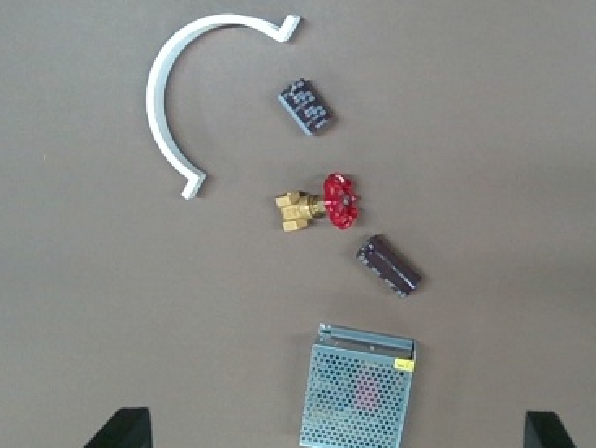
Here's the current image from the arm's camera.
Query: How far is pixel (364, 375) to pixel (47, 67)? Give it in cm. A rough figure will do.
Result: 43
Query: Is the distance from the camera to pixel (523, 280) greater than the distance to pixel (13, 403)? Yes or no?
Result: no
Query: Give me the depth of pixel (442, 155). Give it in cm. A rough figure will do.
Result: 58
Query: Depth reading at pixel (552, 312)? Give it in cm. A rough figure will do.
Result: 59
